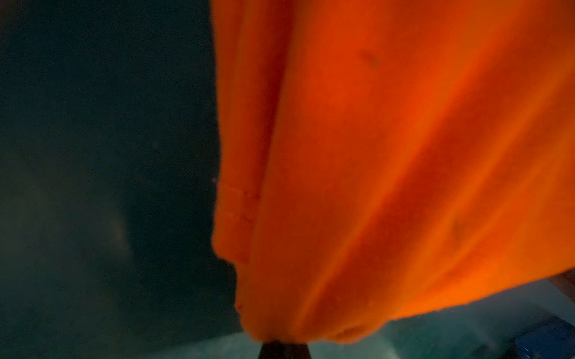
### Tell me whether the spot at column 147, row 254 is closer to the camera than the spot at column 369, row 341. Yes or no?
yes

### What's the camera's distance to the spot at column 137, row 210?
6.0 cm

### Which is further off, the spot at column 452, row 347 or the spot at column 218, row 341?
the spot at column 452, row 347

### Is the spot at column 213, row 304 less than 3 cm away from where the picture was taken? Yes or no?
no

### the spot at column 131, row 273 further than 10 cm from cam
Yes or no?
no

